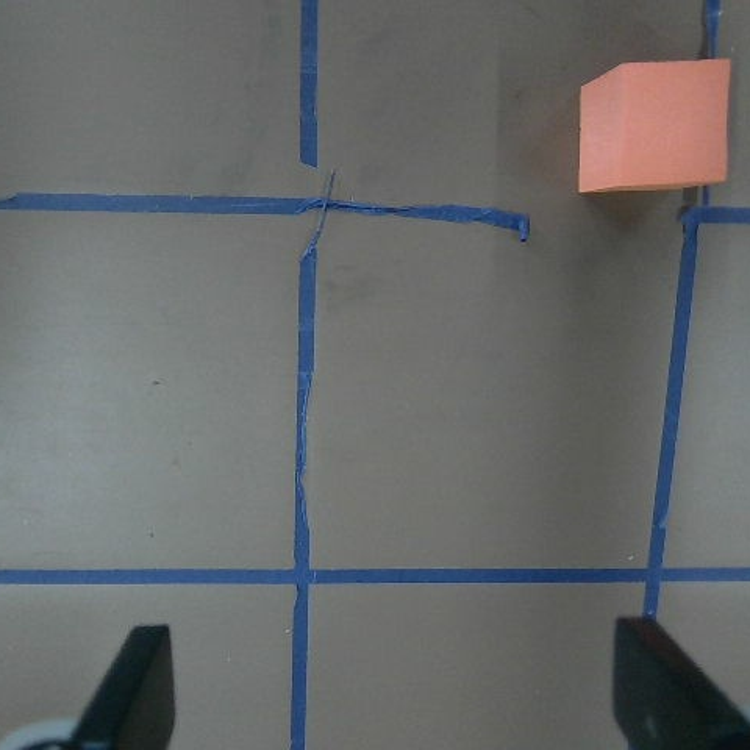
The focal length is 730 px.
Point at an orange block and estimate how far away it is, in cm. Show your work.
Location: (652, 116)
Edges: (582, 125), (725, 125)
Size in pixels = 725 − 582 = 143 px
Physical size ≈ 7.6 cm
Depth = focal length × physical size ÷ size in pixels = 730 × 7.6 ÷ 143 = 38.8 cm
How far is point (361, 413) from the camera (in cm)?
46.0
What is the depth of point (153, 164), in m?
0.43
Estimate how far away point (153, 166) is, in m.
0.43
